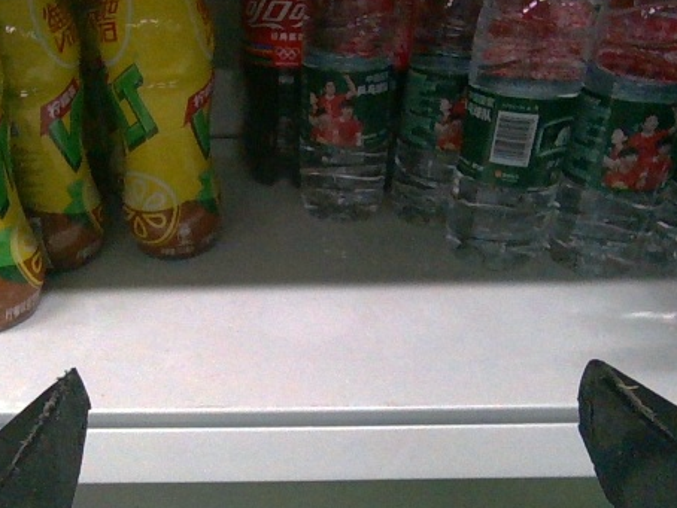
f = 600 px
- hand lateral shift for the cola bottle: left by 0.4 inches
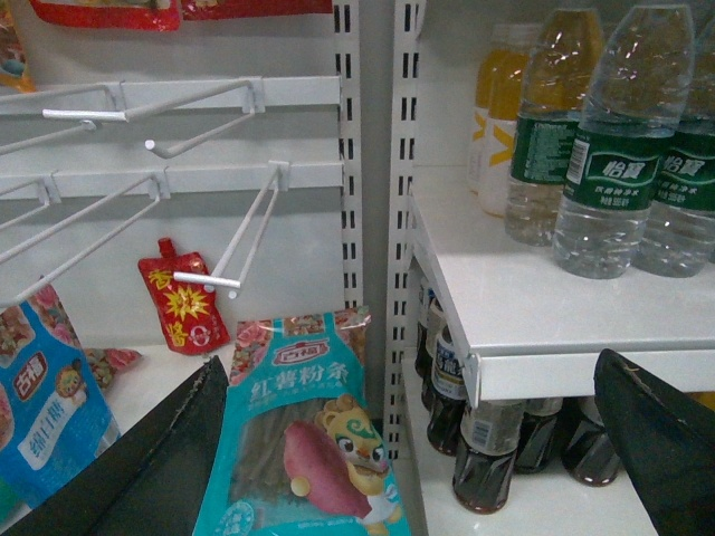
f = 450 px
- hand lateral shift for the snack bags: left by 3.0 inches
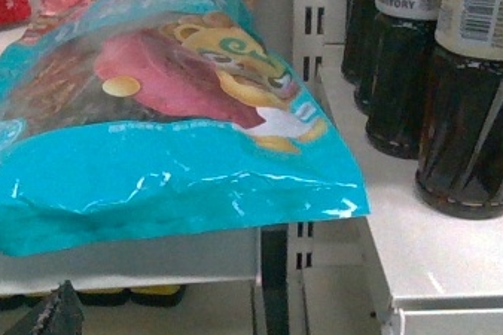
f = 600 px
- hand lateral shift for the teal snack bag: left by 2.5 inches
